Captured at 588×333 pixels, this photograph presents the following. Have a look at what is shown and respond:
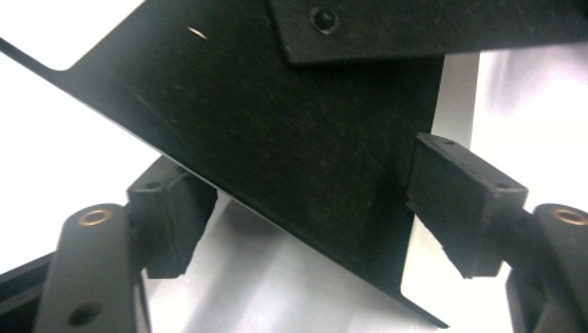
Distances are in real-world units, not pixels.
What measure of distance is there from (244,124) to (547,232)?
0.072 m

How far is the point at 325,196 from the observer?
0.088 meters

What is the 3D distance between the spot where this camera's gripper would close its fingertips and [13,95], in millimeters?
133

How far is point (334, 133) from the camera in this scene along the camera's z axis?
0.308 feet

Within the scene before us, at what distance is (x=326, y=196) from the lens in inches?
3.48

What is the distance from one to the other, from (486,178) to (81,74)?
0.096 metres

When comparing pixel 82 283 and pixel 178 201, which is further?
pixel 178 201

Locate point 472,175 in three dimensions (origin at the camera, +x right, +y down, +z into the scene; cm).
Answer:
(4.3, 0.2, 7.2)

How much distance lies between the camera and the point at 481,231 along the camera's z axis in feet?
0.226

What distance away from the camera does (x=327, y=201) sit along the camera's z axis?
88mm

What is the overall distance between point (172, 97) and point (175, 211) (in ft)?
0.093

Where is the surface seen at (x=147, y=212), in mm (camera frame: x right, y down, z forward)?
(-35, 11, 71)

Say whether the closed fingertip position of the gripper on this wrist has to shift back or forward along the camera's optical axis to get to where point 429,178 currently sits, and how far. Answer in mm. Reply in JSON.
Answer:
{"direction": "back", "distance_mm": 19}

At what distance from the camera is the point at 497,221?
6.8cm

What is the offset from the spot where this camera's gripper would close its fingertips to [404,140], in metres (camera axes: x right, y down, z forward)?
(0.035, -0.005, 0.001)

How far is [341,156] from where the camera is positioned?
0.307 ft

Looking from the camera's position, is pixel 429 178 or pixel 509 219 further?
pixel 429 178

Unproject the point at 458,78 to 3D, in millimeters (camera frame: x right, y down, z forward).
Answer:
(101, -54, 184)

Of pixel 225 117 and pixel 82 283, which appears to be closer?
pixel 82 283

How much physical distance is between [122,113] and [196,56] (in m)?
0.024

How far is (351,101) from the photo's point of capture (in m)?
0.100

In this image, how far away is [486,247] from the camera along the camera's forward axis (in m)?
0.070

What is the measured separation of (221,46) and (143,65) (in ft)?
0.069

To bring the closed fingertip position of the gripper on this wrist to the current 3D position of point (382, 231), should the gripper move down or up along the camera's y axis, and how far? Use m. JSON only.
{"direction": "down", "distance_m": 0.025}
